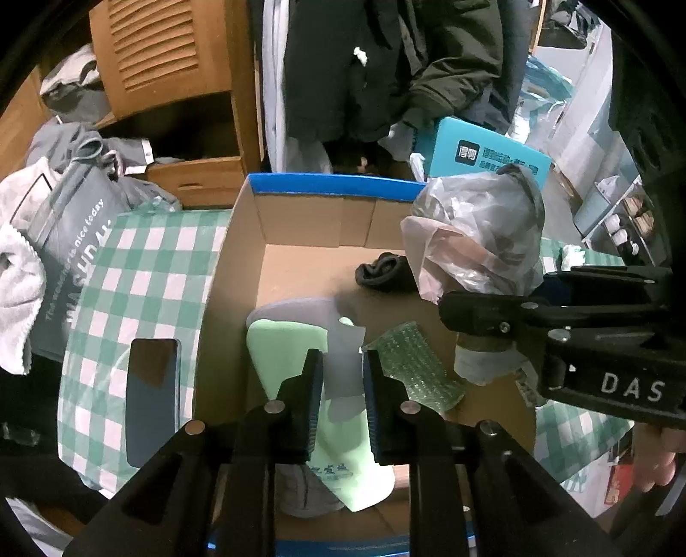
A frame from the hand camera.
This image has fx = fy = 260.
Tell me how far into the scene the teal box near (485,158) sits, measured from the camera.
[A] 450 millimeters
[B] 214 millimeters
A
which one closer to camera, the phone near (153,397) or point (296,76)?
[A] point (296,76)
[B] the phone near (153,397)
B
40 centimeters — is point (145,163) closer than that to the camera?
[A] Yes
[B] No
B
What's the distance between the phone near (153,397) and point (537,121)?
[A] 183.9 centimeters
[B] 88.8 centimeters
B
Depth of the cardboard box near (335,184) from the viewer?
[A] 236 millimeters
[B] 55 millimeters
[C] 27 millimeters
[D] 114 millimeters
A
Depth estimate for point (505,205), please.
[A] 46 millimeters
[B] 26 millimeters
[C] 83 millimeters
C
